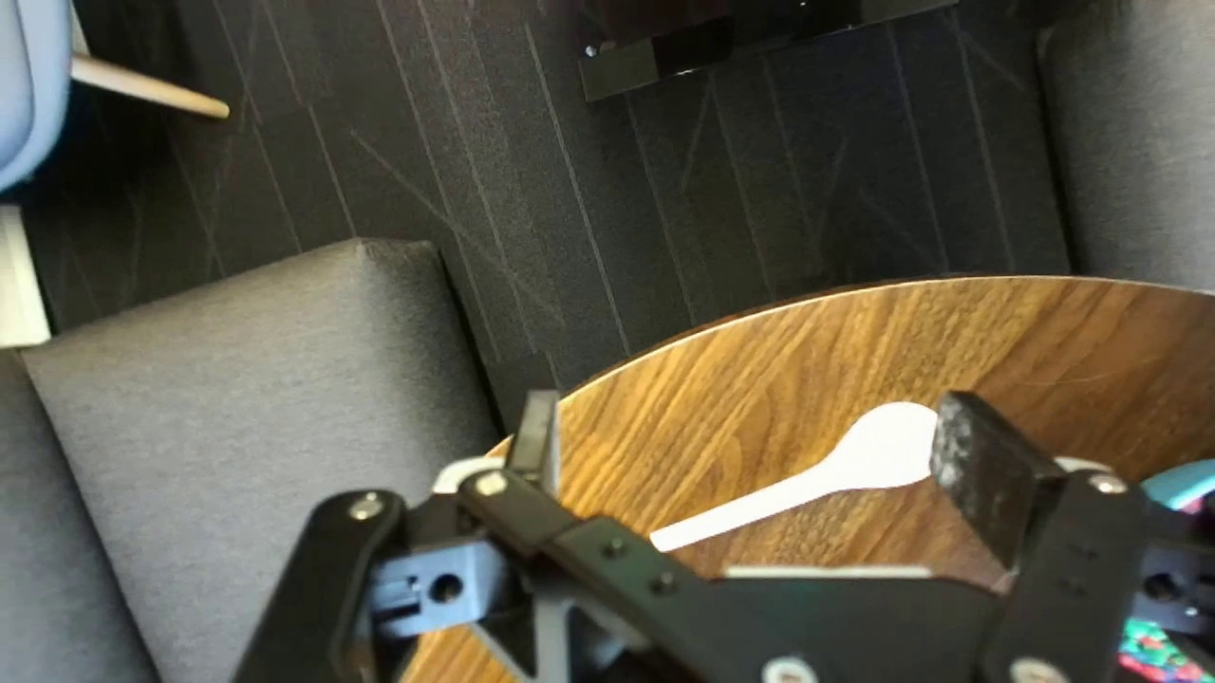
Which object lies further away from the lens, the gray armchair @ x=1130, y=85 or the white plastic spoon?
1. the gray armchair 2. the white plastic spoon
1
